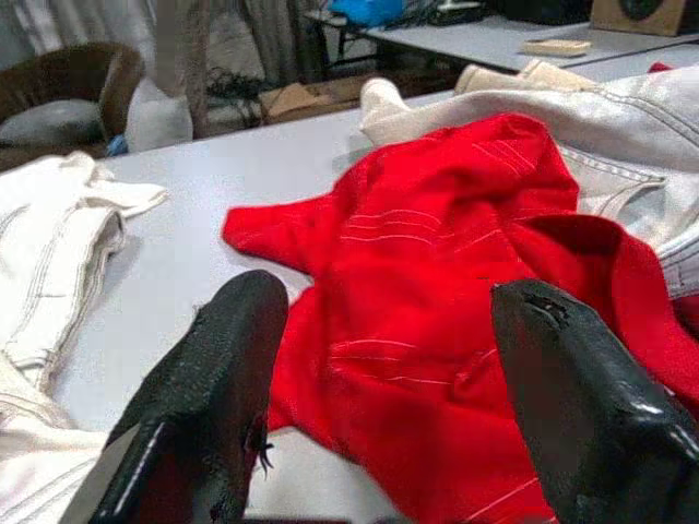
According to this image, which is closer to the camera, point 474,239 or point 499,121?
point 474,239

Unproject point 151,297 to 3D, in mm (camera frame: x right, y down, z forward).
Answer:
(-144, 24, 318)

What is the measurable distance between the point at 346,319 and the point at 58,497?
0.120 m

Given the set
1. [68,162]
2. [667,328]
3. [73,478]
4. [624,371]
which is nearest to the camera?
[624,371]

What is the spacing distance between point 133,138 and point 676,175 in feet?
4.022

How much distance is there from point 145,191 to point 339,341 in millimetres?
346

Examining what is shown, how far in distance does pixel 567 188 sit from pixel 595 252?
0.264 feet

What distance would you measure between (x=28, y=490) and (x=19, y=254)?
240mm

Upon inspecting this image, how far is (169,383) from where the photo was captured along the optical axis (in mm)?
63

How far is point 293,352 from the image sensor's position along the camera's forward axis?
0.234 m

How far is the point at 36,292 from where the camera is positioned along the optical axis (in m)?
0.302

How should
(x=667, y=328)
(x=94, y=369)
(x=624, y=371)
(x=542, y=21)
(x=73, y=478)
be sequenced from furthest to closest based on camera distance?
(x=542, y=21) > (x=94, y=369) > (x=667, y=328) > (x=73, y=478) > (x=624, y=371)

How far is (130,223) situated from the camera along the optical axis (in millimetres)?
417

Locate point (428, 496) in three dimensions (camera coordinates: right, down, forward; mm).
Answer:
(27, 82, 156)

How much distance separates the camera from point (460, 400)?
0.161m

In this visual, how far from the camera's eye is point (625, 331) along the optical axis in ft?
0.608

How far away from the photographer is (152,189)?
455 mm

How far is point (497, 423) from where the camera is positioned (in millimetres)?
148

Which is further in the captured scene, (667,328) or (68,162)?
(68,162)

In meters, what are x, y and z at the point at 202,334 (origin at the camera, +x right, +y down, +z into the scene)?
(-0.024, 0.011, 0.072)

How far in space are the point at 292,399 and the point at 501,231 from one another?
0.438ft

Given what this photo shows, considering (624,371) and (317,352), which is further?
(317,352)

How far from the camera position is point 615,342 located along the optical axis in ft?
0.227
